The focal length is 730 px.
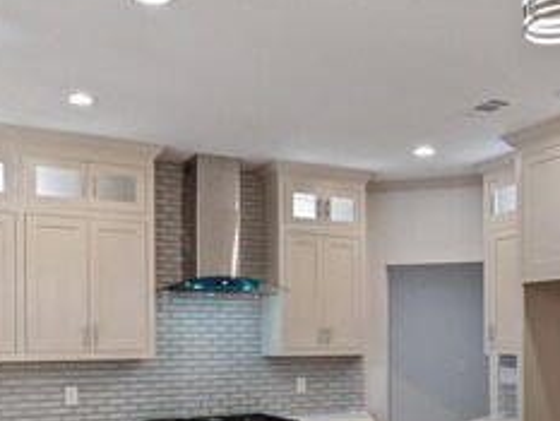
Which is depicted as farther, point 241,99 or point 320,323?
point 320,323

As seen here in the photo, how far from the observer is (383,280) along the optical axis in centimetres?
606

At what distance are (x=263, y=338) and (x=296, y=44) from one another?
267cm

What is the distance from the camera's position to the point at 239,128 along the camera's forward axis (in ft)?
14.7

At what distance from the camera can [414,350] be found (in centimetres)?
660

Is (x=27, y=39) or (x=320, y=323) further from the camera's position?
(x=320, y=323)

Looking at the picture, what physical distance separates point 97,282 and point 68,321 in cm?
30

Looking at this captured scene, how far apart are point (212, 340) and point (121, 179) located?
1.31 m

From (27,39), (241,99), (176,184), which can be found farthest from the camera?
(176,184)

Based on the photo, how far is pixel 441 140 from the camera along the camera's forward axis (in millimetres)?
4779

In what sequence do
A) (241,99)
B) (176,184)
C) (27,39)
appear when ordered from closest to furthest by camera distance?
(27,39), (241,99), (176,184)

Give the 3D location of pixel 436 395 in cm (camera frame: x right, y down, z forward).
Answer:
(146, 174, 659)

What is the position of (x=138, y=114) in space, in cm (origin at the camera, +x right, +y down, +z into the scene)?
(-78, -51, 418)

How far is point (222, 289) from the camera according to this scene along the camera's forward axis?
16.6 ft

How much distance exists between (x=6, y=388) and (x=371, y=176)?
303cm

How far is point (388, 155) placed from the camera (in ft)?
16.9

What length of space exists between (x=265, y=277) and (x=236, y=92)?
182 centimetres

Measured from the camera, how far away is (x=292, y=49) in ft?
10.7

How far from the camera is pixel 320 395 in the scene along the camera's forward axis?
18.0 feet

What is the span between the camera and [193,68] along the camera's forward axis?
137 inches

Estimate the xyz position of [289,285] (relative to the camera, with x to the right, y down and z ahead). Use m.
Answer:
(0.07, 0.55, 5.19)

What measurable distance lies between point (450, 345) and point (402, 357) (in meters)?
0.50

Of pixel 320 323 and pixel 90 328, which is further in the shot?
pixel 320 323
